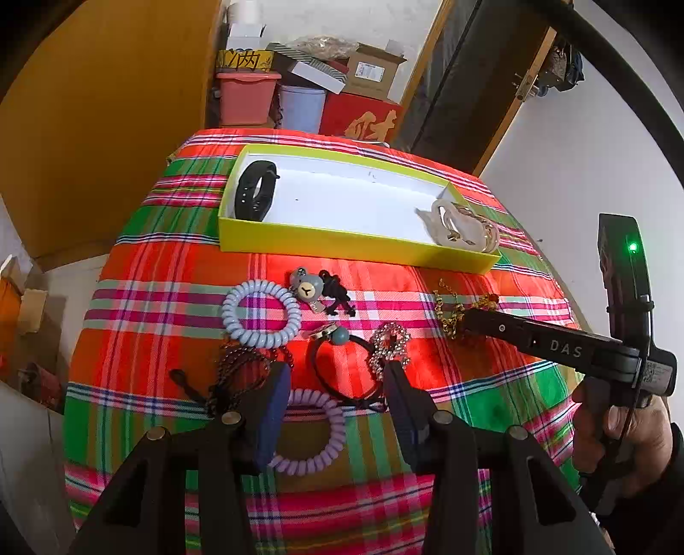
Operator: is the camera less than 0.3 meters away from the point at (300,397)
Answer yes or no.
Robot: Yes
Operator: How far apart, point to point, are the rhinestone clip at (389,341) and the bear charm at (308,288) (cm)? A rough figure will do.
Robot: About 7 centimeters apart.
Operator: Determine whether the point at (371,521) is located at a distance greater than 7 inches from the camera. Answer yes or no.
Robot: No
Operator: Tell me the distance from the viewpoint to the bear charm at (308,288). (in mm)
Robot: Approximately 174 millimeters.
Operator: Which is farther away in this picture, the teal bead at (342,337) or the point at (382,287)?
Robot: The more distant is the point at (382,287).
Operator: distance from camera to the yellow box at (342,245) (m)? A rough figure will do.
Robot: Depth: 0.21 meters.
